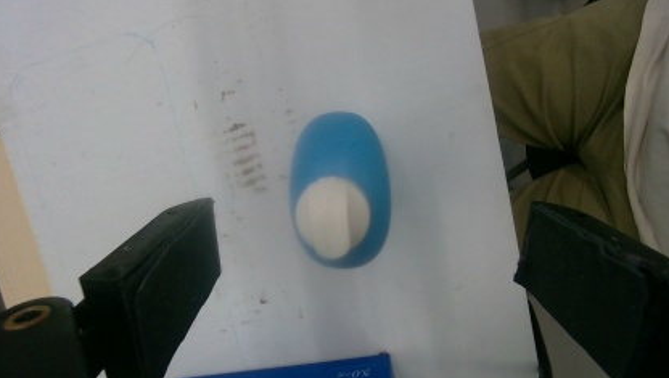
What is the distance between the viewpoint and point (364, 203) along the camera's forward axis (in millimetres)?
151

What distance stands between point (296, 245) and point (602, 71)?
398mm

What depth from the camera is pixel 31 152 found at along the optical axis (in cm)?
37.8

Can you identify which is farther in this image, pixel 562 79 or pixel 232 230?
pixel 562 79

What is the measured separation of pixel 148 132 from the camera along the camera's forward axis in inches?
14.10

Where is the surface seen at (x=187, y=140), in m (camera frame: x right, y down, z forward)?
(-0.150, -0.049, 0.354)

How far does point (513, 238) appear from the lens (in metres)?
0.33

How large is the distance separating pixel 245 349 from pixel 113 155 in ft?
0.82

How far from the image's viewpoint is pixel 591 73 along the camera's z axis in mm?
402

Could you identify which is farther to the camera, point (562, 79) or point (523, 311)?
point (562, 79)

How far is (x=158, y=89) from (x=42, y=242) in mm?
224

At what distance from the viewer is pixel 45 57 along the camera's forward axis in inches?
14.25

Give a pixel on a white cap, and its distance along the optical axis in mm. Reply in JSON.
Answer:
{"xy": [330, 216], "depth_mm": 143}

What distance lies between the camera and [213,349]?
37.9cm

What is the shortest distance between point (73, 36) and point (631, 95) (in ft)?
1.98

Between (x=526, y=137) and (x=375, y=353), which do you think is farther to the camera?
(x=526, y=137)

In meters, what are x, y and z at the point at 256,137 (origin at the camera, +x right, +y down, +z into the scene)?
(-0.077, -0.051, 0.345)

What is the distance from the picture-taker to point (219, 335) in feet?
1.23
